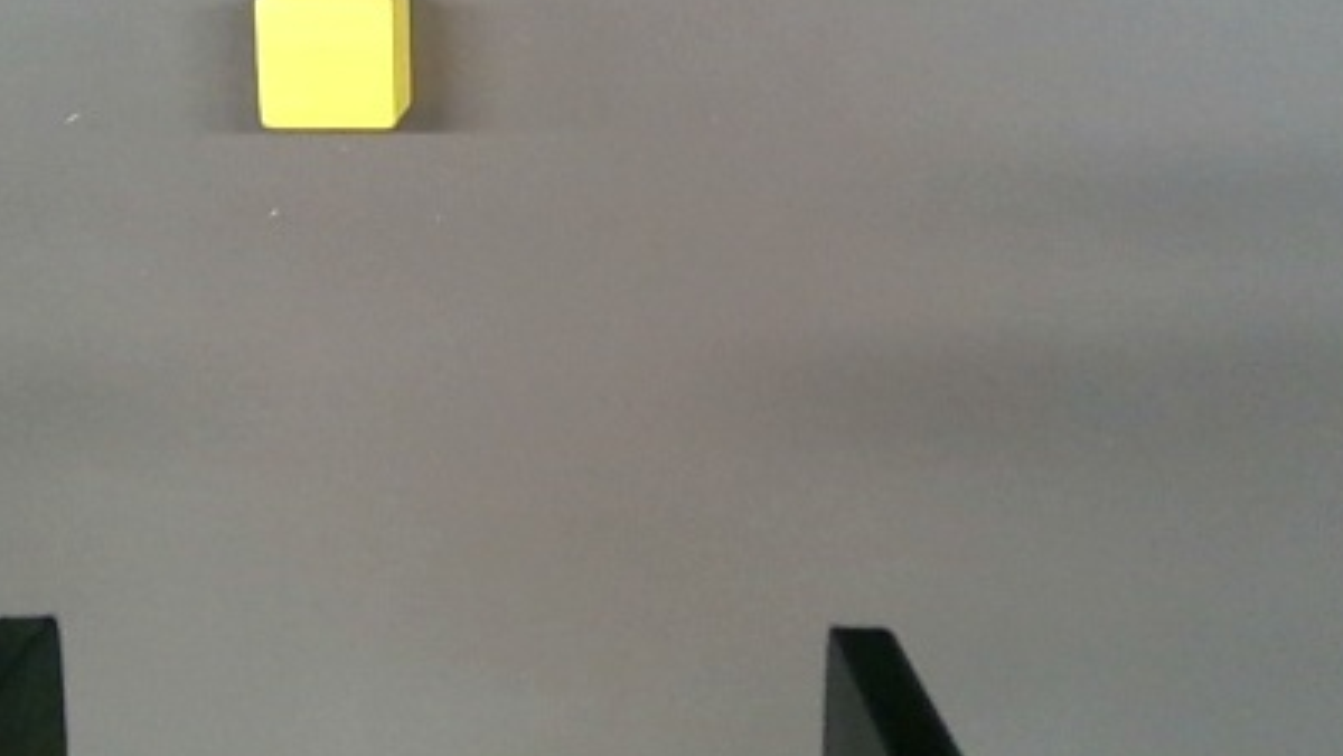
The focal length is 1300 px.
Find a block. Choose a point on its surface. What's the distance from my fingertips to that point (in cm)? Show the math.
Where the fingertips would meet: at (456, 660), depth ≈ 16.4 cm
Block: at (337, 58), depth ≈ 47.1 cm
Ahead = object depth − fingertip depth = 47.1 − 16.4 = 30.7 cm
Right of the fingertips ≈ -6.3 cm
Down from the fingertips ≈ -10.6 cm
Distance = √(ahead² + right² + down²) = √(30.7² + (-6.3)² + (-10.6)²) = 33.1 cm
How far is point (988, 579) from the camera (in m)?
0.563
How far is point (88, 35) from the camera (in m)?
0.523
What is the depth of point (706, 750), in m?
0.587
